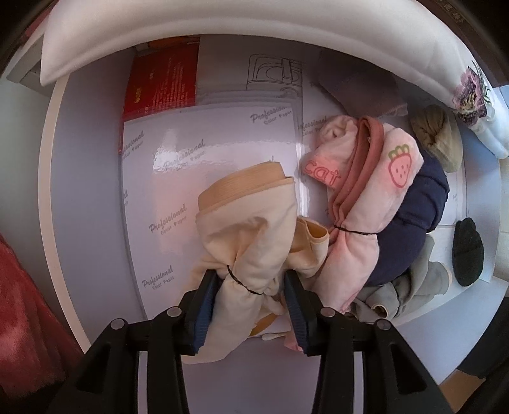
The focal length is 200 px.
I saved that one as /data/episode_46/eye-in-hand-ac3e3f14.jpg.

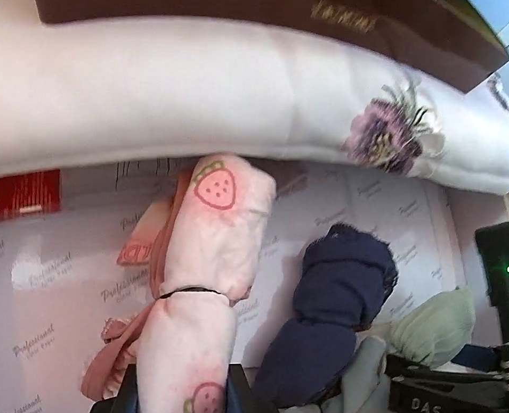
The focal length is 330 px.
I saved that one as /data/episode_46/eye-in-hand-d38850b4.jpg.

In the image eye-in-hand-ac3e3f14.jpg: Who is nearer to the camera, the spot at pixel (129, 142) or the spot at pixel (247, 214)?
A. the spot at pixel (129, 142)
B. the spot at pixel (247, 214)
B.
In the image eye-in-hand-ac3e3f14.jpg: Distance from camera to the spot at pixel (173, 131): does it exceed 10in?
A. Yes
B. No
B.
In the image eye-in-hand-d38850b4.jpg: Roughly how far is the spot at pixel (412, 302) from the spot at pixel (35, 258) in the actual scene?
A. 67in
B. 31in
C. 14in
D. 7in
C.
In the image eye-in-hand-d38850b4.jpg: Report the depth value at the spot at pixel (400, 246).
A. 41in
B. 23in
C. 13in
C.
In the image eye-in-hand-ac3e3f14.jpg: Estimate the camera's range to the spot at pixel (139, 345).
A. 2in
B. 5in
A.
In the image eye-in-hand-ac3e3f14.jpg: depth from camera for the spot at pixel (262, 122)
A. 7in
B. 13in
A.
